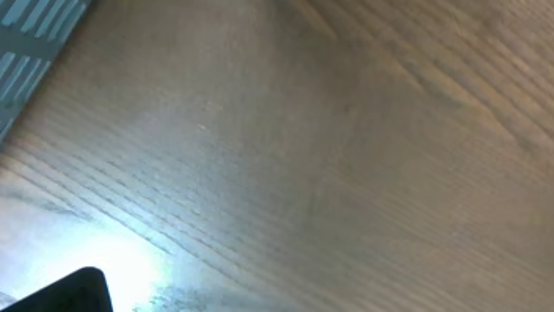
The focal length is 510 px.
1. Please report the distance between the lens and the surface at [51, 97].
0.345 m
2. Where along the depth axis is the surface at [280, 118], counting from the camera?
0.359 m
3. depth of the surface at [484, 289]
0.381 m
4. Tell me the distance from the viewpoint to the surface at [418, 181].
0.370 m
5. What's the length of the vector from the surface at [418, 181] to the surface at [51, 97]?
0.255 m
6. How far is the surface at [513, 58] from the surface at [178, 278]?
0.294 m
